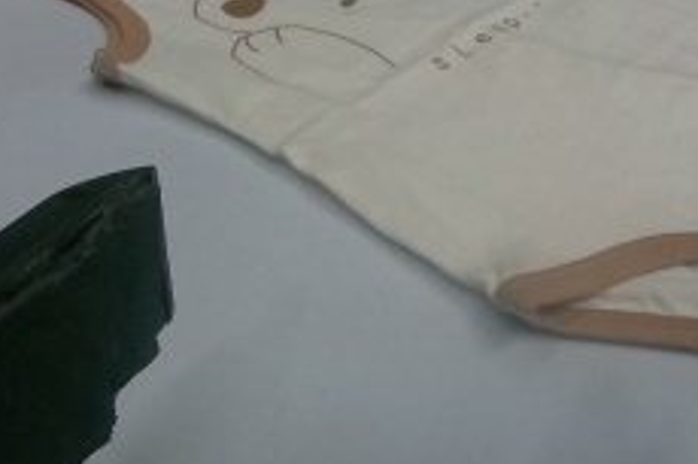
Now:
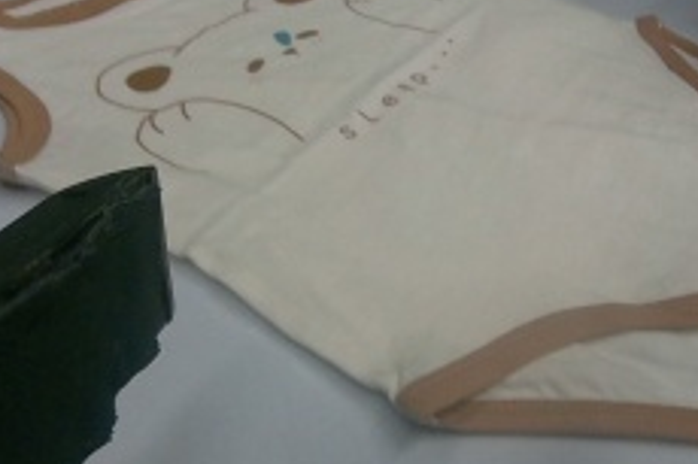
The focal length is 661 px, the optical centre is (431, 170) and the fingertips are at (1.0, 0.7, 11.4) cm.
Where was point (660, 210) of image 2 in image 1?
out of view
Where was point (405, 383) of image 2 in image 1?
[503, 282]
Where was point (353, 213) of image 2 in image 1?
[447, 132]
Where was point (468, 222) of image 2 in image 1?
[565, 149]
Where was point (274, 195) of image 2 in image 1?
[368, 110]
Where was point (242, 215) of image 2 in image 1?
[336, 124]
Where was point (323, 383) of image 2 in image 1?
[418, 277]
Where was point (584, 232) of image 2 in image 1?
[686, 166]
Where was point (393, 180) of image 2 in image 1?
[487, 107]
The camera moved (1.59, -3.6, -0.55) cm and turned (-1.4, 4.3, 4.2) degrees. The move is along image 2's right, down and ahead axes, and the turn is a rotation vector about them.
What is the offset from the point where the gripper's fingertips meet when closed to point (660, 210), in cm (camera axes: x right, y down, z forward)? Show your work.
Same point in image 1: out of view, so can't triangulate
Depth by eye ~ 25.7 cm
Right of the camera = (x - centre x) * depth / focal length = (660 - 431) * 25.7 / 661 = 8.9 cm
Down from the camera = (y - centre y) * depth / focal length = (210 - 170) * 25.7 / 661 = 1.6 cm
From the fingertips = (right, down, depth) - fingertips = (8.9, 1.6, 25.7) - (1.0, 0.7, 11.4) = (7.9, 0.9, 14.3) cm
If I closed now, would that point be between the fingertips? no
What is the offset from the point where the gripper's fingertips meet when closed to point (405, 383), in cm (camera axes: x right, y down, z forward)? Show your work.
Same point in image 1: (503, 282)
Lens distortion: small
With the camera's turn undone = (503, 282) rotated by (1.4, -4.3, -4.2) degrees = (460, 261)
Shift in y = 261 - 383 = -122 px
Pixels from centre = 261 - 170 = 91 px
Depth = (focal length * move down - pixels from centre * move ahead) / shift = (661 * (-3.6) - 91 * (-0.55)) / (-122) = (-2379.6 - (-50.05)) / (-122) = -2329.55 / (-122) = 19.1 cm
Right of the camera = (x - centre x) * depth / focal length = (405 - 431) * 19.1 / 661 = -0.8 cm
Down from the camera = (y - centre y) * depth / focal length = (383 - 170) * 19.1 / 661 = 6.2 cm
From the fingertips = (right, down, depth) - fingertips = (-0.8, 6.2, 19.1) - (1.0, 0.7, 11.4) = (-1.8, 5.5, 7.7) cm
If I closed now, would that point be between the fingertips? no
